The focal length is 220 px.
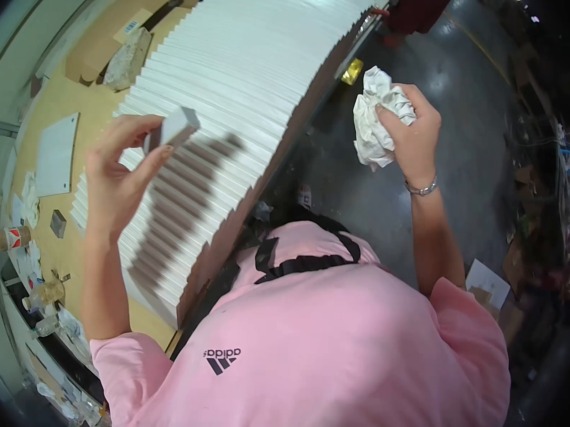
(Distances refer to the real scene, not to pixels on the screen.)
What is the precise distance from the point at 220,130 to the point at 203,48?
0.521 feet

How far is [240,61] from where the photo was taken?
263 millimetres

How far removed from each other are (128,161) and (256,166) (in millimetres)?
159

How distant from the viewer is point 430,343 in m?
0.136

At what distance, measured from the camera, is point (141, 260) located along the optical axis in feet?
0.930

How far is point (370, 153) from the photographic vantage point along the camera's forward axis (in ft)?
0.895

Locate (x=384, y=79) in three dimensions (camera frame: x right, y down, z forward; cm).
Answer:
(11.2, -14.7, 19.1)

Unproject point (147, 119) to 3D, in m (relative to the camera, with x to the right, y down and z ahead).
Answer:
(-0.130, -0.090, 0.165)

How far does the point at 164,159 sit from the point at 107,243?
0.347 ft

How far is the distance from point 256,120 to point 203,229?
6.41 inches

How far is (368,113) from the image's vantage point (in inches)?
9.36

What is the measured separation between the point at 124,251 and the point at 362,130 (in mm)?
391

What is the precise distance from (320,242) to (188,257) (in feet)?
0.737

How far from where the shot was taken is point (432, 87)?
141.6 cm

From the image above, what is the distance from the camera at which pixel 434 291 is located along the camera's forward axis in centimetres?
24.1

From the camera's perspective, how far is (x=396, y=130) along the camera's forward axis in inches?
8.26

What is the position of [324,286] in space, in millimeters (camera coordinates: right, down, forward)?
(47, 84, 241)

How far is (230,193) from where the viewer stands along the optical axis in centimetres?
27.9
